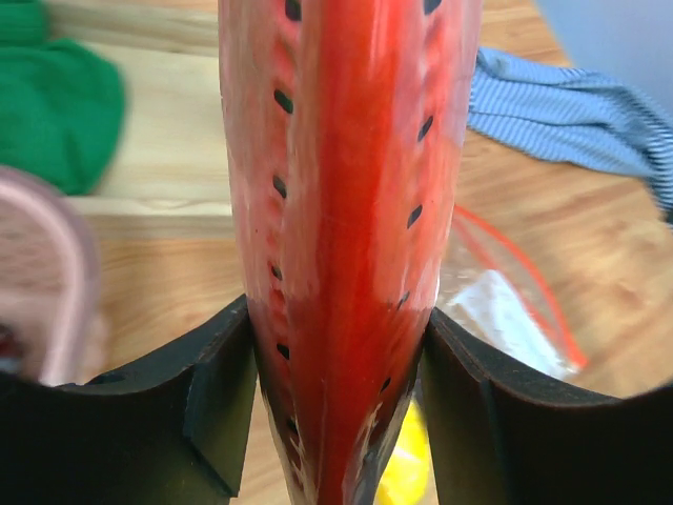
- the red watermelon slice at (347, 210) distance from viewpoint: 72 mm
- the spot at pixel (1, 159) distance from viewpoint: 335 mm
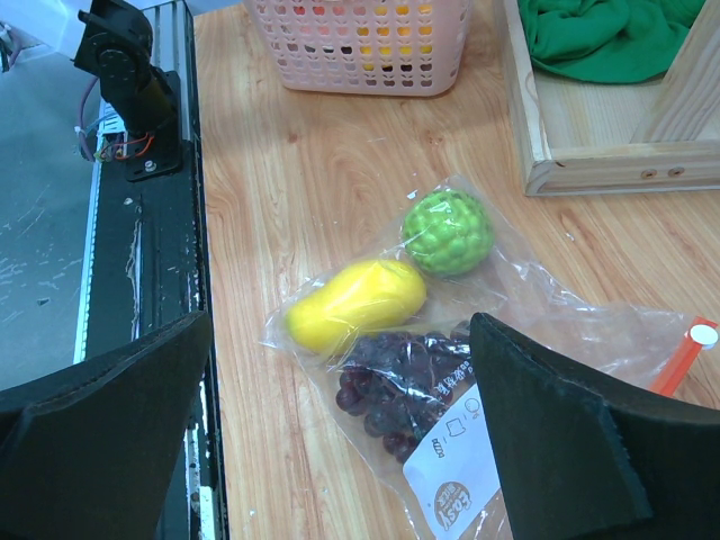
- the fruit at (358, 304) distance from viewpoint: 347 mm
- the spot at pixel (53, 84) distance from viewpoint: 664 mm
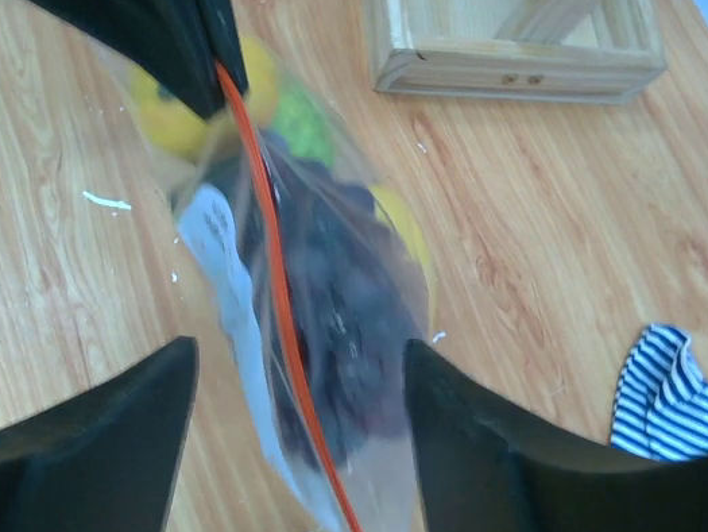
- the spot at pixel (18, 161) distance from viewpoint: 347 mm
- the spot at pixel (84, 85) distance from viewpoint: 374 mm
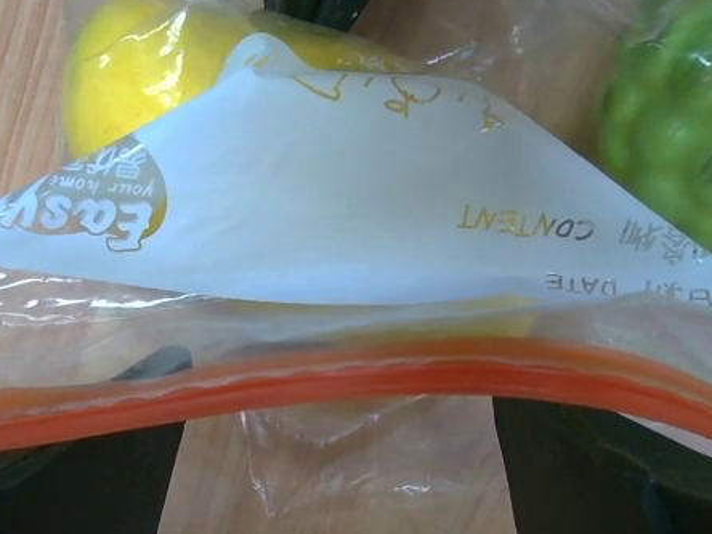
- the spot at pixel (674, 526) distance from viewpoint: 62 mm
- the orange zip strip at (339, 377) distance from viewpoint: 96 mm
